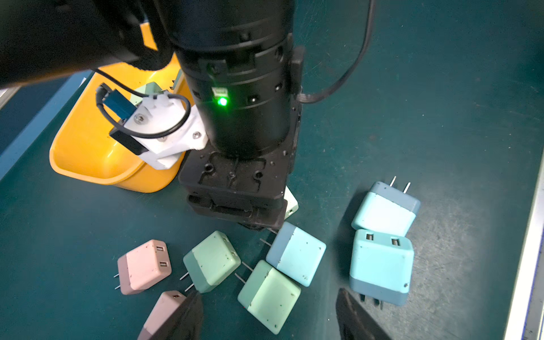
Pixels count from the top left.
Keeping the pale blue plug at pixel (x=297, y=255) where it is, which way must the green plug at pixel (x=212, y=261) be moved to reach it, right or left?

Right.

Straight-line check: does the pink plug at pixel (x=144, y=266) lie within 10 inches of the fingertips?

Yes.

